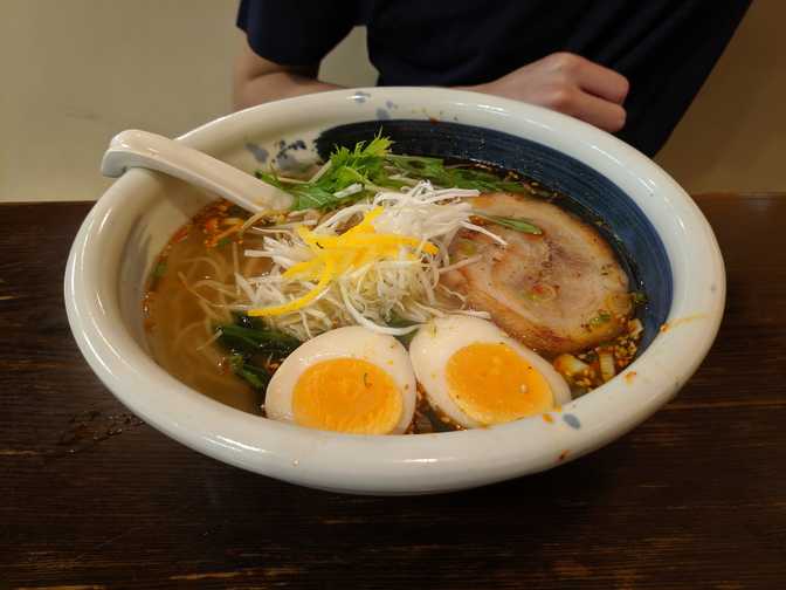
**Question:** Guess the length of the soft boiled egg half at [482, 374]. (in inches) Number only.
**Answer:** 2.2

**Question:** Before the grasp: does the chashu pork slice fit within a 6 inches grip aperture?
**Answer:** Yes

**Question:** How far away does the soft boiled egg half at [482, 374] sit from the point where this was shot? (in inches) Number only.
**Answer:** 12.8

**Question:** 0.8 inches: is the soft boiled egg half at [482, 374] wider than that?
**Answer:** Yes

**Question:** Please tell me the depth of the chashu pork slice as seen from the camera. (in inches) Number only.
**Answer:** 14.5

